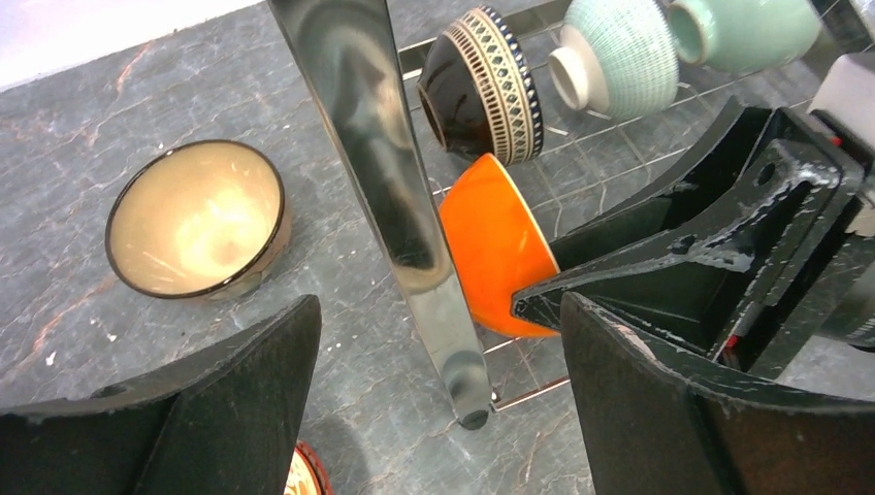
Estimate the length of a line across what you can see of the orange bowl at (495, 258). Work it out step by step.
Physical size ≈ 9.9 cm
Edges: (472, 164), (530, 337)
Apparent size = √((530 − 472)² + (337 − 164)²) = 182 px
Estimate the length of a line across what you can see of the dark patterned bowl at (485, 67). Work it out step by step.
Physical size ≈ 7.6 cm
Edges: (425, 112), (530, 73)
Apparent size = √((530 − 425)² + (112 − 73)²) = 112 px
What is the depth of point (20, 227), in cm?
39.8
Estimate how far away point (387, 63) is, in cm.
9.2
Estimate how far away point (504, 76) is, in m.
0.268
